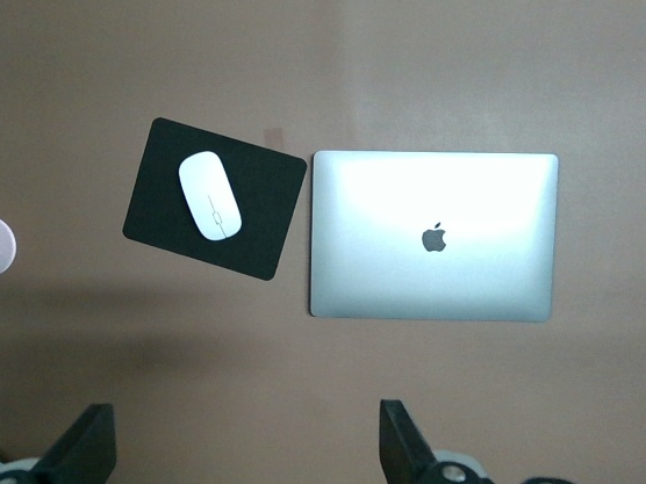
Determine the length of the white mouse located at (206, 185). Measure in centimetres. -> 11.0 cm
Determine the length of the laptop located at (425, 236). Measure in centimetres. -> 30.3 cm
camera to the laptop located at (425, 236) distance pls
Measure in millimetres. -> 566 mm
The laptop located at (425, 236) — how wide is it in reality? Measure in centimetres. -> 20.9 cm
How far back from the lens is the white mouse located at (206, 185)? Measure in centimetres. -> 55.7 cm
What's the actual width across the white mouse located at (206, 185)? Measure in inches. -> 2.2 in
